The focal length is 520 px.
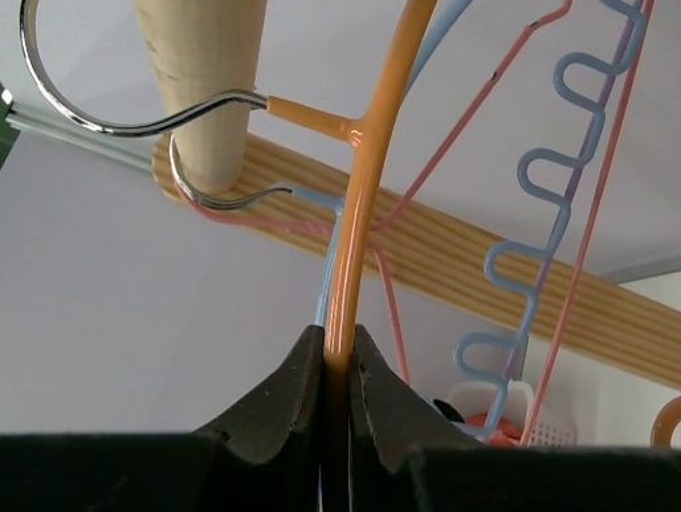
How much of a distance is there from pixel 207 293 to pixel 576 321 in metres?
0.66

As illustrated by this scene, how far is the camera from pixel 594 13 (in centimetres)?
37.0

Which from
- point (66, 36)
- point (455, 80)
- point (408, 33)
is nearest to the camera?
point (408, 33)

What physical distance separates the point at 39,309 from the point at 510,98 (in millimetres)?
725

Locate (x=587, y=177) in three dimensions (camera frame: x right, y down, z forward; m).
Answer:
(0.272, -0.087, 0.565)

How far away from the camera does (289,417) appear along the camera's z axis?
8.6cm

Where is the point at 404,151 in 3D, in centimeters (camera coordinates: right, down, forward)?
(7.7, -12.5, 62.6)

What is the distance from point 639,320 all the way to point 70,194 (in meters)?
0.82

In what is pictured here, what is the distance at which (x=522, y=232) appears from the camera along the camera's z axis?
74.0 centimetres

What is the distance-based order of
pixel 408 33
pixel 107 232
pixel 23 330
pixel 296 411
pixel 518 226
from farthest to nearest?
pixel 107 232 → pixel 23 330 → pixel 518 226 → pixel 408 33 → pixel 296 411

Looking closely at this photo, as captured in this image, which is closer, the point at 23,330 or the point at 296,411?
the point at 296,411

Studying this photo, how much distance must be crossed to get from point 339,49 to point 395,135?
14.1 centimetres

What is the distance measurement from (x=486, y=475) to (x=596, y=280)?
0.32 meters

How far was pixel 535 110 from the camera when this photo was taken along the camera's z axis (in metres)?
0.49

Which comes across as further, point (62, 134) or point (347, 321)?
point (62, 134)

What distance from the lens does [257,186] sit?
262 millimetres

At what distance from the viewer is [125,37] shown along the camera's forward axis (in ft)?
1.85

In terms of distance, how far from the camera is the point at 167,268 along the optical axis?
0.85 meters

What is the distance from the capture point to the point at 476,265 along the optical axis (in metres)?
0.29

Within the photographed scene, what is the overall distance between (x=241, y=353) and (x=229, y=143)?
0.71 meters

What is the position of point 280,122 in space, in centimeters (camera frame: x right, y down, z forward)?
(-7.4, -16.5, 64.7)

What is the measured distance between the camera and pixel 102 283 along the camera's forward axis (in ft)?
2.69

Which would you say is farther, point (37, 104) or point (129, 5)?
point (37, 104)
